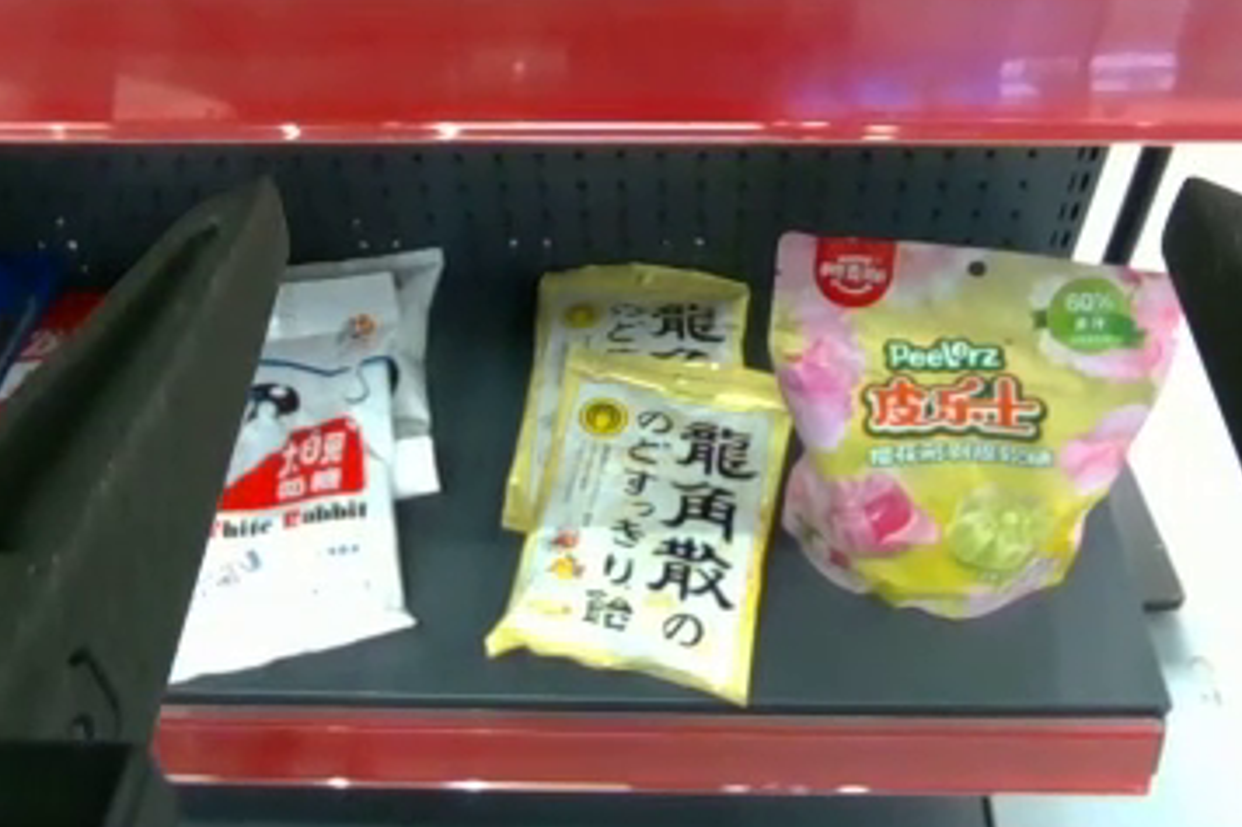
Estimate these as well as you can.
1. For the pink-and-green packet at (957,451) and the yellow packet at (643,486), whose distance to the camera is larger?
the yellow packet
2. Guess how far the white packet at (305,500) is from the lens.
61.2 cm
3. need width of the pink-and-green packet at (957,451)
15.6 cm
